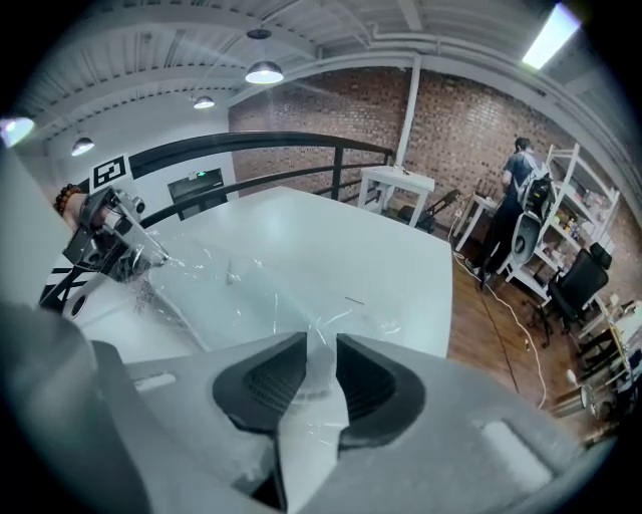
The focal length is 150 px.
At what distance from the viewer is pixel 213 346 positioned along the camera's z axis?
13.0 cm

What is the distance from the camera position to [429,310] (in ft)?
0.567

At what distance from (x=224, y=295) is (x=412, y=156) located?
2769 millimetres

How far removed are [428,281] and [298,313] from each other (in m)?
0.205

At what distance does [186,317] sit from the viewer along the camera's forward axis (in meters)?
0.148

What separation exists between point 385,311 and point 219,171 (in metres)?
6.159

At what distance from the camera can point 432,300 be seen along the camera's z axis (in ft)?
0.605

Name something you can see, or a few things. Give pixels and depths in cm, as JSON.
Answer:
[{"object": "bag", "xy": [231, 286], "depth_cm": 19.1}]

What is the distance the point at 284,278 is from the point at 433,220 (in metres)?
1.577

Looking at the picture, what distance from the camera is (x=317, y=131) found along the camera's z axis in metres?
2.451

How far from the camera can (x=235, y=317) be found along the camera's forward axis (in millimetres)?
159

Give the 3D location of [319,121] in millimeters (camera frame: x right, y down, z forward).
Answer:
(-58, -2619, 2322)

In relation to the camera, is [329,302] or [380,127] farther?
[380,127]

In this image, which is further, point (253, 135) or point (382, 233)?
point (253, 135)

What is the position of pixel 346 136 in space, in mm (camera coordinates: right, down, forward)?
(428, -2177, 2244)

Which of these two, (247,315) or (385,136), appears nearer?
(247,315)

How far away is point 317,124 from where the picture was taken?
2.375m

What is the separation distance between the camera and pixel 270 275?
21.1 cm
